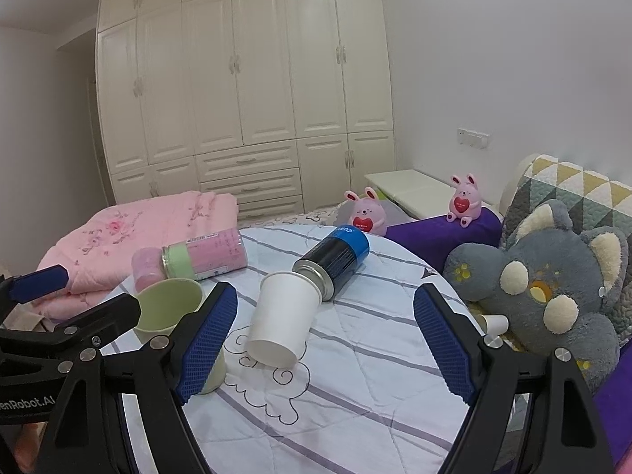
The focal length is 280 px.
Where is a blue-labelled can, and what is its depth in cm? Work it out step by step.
Position in the image: (334, 259)
Edge pixels: (319, 242), (351, 275)
Size in the image = sqrt((351 - 319)^2 + (275 - 242)^2) = 46 px
Actual size: about 6.1 cm
Depth = focal length * actual size / size in the image = 280 * 6.1 / 46 = 37.1 cm
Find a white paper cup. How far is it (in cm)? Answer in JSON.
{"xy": [287, 303], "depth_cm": 26.6}
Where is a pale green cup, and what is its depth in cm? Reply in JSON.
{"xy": [166, 300], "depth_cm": 23.4}
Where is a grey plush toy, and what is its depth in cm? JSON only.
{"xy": [555, 280], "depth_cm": 47.1}
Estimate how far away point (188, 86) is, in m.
1.679
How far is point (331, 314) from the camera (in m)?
0.322
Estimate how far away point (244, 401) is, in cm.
21.0
